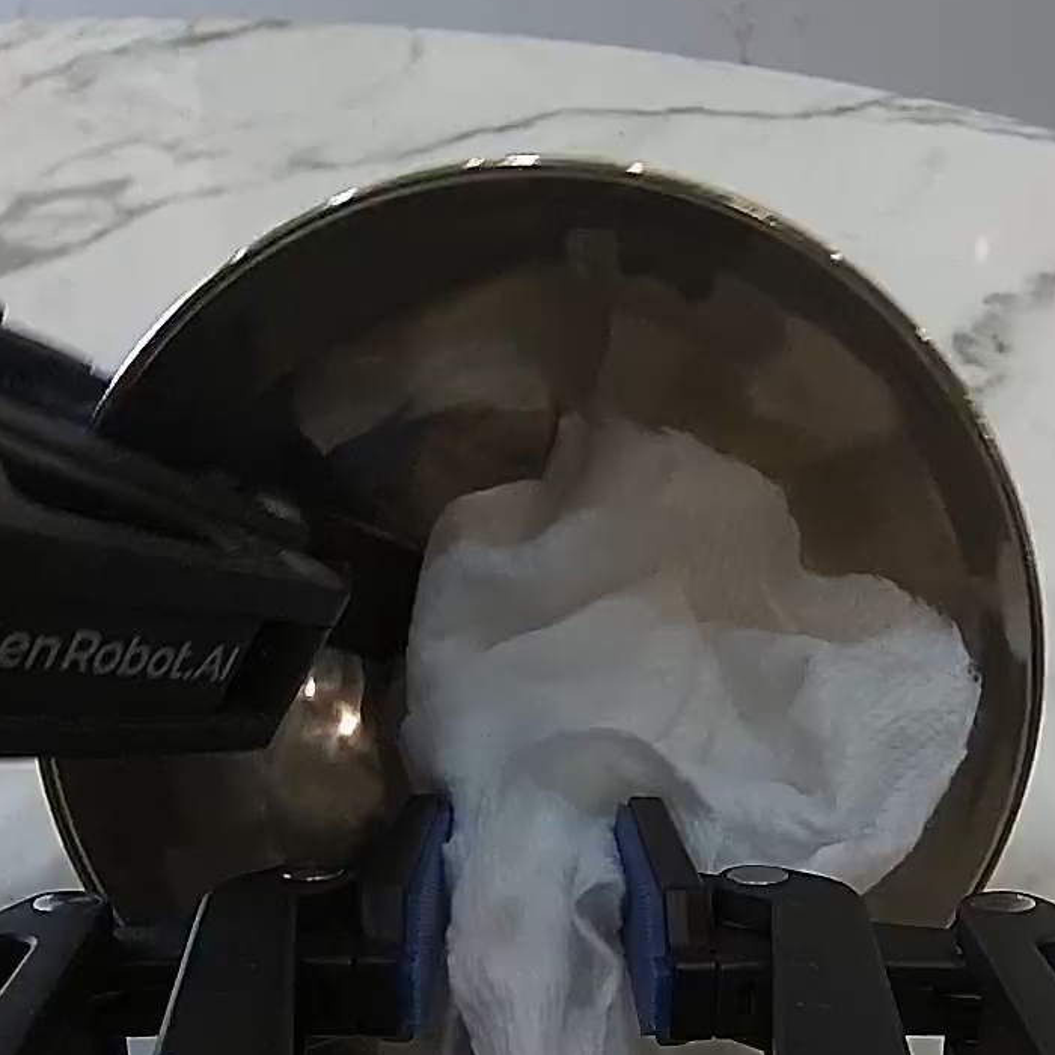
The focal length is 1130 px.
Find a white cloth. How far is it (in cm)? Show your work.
Pixel: (620, 621)
Edges: (418, 770), (938, 799)
Size in the image = √((938 − 418)² + (799 − 770)²) = 521 px
True size ≈ 6.6 cm
Depth = focal length × true size ÷ size in the image = 1130 × 6.6 ÷ 521 = 14.3 cm
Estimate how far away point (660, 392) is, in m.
0.14
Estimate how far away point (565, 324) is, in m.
0.14
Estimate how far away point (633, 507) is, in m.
0.15
